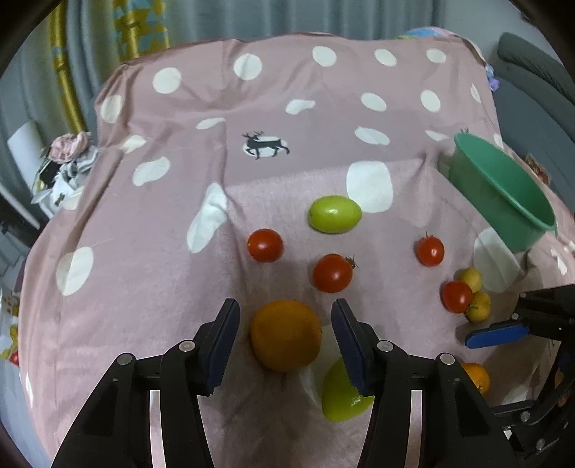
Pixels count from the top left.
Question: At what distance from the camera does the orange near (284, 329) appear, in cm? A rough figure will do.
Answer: 12 cm

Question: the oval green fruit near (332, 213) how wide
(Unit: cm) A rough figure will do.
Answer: 3 cm

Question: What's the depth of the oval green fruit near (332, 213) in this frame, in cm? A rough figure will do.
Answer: 19 cm

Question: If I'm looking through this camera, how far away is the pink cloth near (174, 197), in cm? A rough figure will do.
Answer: 25 cm

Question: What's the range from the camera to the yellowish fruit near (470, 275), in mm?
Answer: 149 mm

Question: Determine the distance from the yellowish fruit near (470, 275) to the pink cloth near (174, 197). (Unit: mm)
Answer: 334 mm

